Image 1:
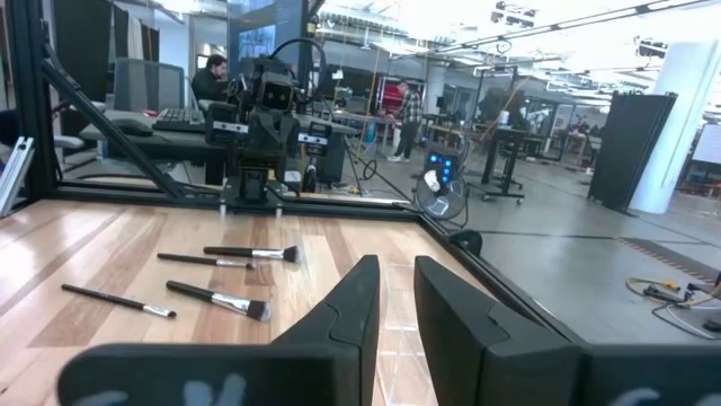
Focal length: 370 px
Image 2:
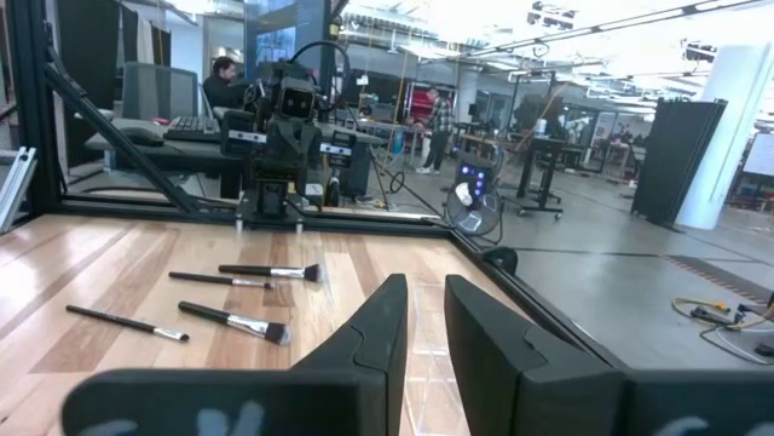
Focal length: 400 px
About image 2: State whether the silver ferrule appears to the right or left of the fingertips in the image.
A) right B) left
B
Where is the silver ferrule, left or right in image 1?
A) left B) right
A
